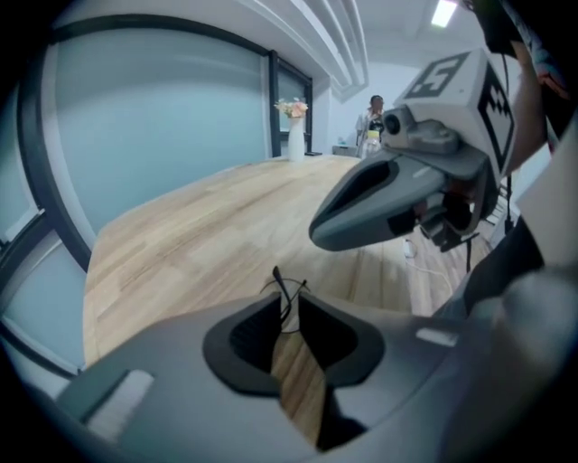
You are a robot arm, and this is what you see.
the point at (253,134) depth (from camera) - 112.4 cm.
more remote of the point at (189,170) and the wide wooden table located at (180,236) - The point at (189,170).
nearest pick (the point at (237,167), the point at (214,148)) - The point at (237,167).
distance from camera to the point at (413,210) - 5.7 cm.
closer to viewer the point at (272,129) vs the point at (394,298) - The point at (394,298).
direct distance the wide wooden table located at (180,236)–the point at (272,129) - 149.3 cm.
